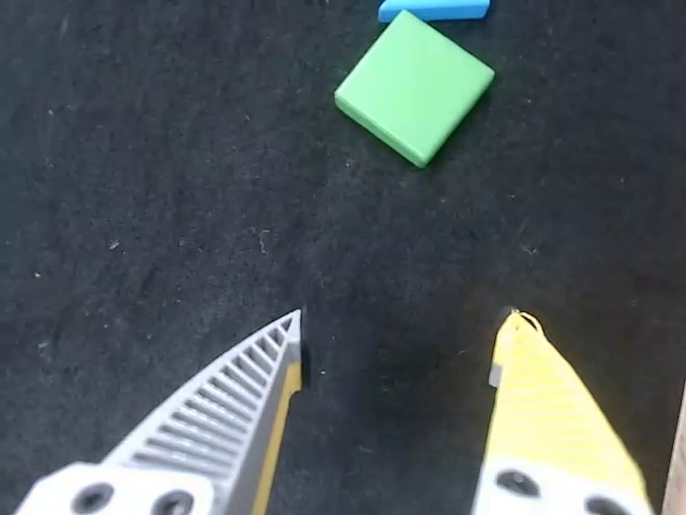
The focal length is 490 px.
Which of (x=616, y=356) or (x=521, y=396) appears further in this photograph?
(x=616, y=356)

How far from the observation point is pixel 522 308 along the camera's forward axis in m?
0.146

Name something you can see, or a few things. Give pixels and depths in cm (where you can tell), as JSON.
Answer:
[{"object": "light blue triangle", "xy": [434, 10]}, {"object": "green square", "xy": [415, 87], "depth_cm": 15.0}]

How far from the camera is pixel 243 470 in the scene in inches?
3.23

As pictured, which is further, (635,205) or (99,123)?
(99,123)

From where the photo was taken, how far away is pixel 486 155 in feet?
0.500

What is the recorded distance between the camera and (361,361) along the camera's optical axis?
148 millimetres

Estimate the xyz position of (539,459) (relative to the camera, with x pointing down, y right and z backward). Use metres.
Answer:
(0.035, 0.035, -0.083)

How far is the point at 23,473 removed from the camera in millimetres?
155

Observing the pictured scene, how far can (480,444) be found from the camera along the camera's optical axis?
14.3 centimetres

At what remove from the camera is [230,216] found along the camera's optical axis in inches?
6.21

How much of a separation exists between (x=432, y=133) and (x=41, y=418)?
0.152m

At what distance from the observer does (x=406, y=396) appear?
146mm

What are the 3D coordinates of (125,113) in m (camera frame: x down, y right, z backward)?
(-0.047, -0.070, -0.166)

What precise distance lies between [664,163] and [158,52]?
0.166 metres

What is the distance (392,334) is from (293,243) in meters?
0.042

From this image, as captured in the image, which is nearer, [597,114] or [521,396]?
[521,396]

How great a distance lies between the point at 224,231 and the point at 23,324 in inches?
2.88
